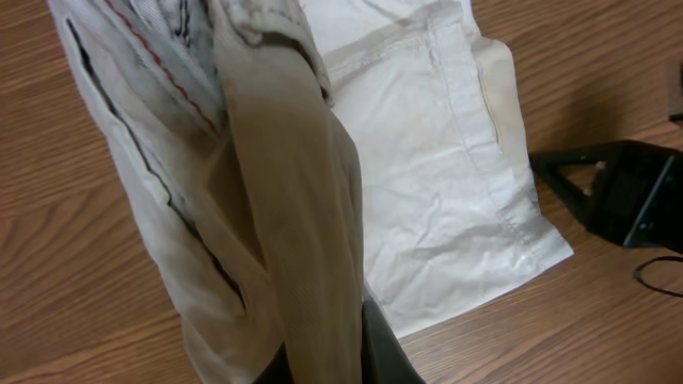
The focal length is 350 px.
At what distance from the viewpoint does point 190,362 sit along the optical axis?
1.017ft

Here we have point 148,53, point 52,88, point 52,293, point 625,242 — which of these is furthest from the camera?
point 52,293

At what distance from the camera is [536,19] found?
303 mm

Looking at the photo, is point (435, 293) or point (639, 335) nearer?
point (435, 293)

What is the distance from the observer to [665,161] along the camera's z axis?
0.673 ft

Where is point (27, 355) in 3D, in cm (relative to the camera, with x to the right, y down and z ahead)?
(-27.1, 13.9, 29.4)

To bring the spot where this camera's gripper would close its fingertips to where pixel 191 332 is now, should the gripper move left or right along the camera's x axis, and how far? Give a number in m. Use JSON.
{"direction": "left", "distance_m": 0.123}

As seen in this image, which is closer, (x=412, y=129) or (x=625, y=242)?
(x=625, y=242)

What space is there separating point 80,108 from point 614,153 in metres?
0.40

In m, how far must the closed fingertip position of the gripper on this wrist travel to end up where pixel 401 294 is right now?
0.24

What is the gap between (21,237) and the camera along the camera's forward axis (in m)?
0.28

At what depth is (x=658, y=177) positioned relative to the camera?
0.21 meters

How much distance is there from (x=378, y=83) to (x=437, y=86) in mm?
52

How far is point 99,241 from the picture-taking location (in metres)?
0.29

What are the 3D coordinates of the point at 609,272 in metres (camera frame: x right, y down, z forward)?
(0.269, 0.080, 0.346)

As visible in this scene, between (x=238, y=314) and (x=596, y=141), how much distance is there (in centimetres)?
35.5

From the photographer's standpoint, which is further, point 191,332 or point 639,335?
point 639,335

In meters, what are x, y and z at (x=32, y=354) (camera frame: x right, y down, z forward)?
(-0.266, 0.138, 0.294)

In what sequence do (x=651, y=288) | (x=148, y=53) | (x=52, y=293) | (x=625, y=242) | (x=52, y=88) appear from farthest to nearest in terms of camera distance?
(x=651, y=288)
(x=52, y=293)
(x=52, y=88)
(x=148, y=53)
(x=625, y=242)

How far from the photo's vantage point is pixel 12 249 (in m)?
0.28

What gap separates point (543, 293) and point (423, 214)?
153 millimetres

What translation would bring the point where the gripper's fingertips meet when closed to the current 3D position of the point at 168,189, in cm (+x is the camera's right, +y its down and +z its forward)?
(-13.0, -3.7, 16.1)

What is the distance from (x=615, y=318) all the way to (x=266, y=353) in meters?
0.35

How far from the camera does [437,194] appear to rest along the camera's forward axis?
31.1 cm

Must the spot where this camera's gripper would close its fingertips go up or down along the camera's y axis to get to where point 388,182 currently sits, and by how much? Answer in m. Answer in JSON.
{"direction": "up", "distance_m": 0.043}

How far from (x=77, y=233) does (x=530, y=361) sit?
17.34 inches

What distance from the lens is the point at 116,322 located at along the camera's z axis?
298 mm
